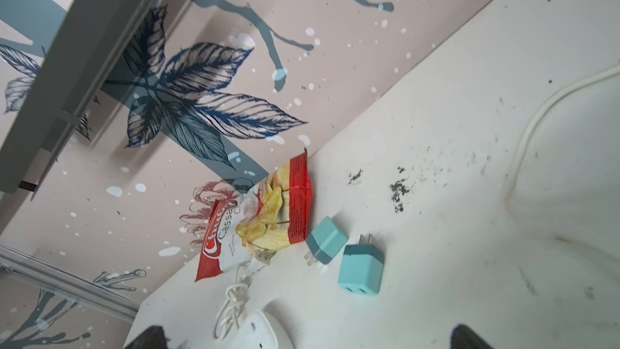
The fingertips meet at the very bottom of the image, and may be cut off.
How far across, left or right, is the teal square plastic plug at pixel [364, 258] from the jaws?
0.062 m right

Advance the TCP 0.3 m along its approach direction: would it remain short of the teal square plastic plug at pixel [364, 258]?
nope

